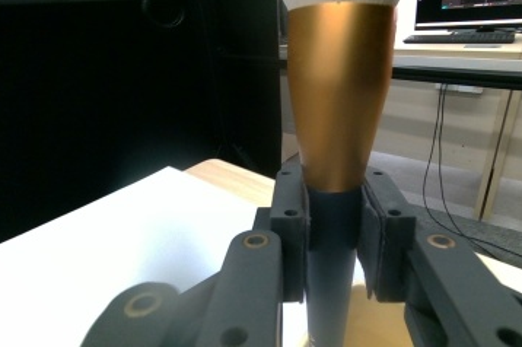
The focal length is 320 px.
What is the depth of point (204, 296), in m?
0.06
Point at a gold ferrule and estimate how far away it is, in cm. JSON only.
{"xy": [341, 32], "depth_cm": 6.8}
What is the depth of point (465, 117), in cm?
125.9
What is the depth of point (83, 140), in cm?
103.6
